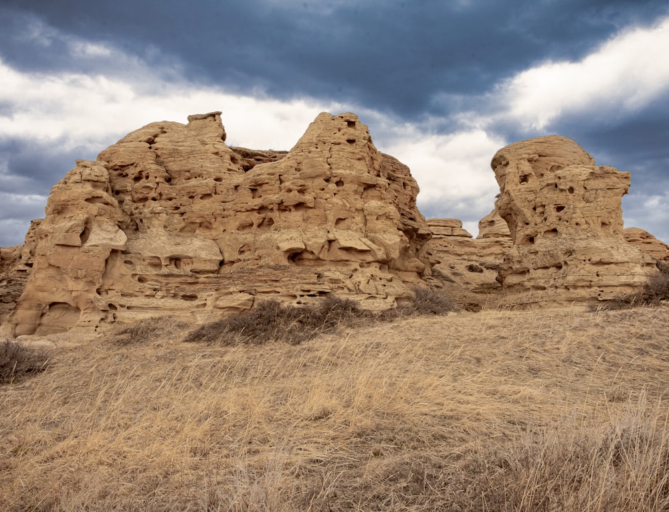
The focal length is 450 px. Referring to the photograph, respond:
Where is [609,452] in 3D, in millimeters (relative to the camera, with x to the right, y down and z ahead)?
(2466, 1760, 4008)

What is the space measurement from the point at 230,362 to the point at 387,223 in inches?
365

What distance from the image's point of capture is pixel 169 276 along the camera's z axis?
16359mm

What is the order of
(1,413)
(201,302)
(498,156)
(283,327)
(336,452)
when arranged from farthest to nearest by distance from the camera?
(498,156), (201,302), (283,327), (1,413), (336,452)

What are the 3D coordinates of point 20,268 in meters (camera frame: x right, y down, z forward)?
(-15.88, 0.64, 22.56)

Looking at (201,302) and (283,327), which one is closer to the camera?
(283,327)

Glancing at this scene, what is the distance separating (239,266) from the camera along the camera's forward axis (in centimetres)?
1678

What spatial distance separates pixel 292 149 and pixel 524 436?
15.4 metres

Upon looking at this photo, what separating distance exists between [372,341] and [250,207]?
883 centimetres

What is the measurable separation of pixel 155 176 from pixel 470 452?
57.9ft

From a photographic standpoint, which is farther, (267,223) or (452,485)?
(267,223)

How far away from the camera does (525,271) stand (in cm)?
1908

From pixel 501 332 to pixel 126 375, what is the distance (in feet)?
28.5

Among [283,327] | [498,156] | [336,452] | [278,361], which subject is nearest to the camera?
[336,452]

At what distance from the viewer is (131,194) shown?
18.5 meters

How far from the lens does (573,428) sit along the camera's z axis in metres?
4.39

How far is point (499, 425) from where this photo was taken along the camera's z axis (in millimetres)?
5316

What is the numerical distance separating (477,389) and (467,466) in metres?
2.88

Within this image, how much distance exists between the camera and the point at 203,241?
1772 centimetres

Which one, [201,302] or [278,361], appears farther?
[201,302]

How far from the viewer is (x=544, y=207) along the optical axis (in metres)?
19.0

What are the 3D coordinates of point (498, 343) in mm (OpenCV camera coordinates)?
(3727, 1997, 10172)

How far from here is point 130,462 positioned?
16.0 feet
